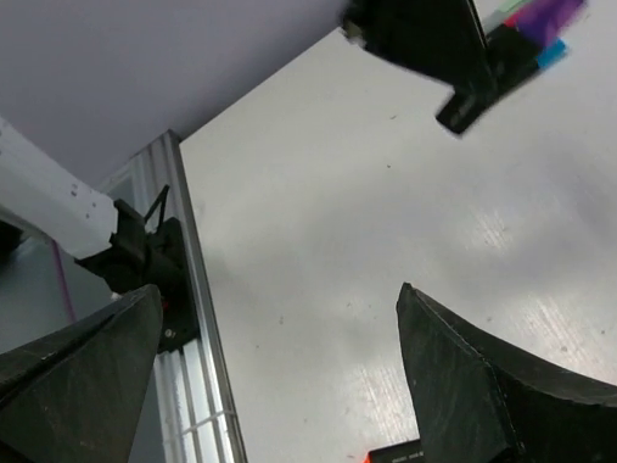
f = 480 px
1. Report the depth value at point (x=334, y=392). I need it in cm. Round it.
Approximately 48 cm.
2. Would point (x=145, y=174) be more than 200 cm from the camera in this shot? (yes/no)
No.
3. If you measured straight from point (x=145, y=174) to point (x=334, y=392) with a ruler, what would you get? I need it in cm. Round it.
Approximately 51 cm.
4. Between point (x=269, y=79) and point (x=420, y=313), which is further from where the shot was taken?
Point (x=269, y=79).
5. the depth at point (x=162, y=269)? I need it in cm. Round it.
Approximately 60 cm.
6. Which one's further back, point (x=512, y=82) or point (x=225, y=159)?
Point (x=225, y=159).
